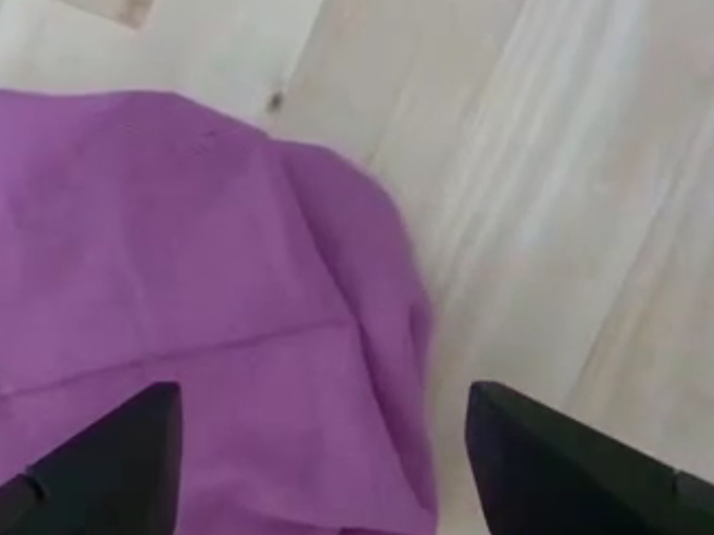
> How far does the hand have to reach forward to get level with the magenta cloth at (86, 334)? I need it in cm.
about 6.0 cm
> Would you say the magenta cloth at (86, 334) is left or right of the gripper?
left
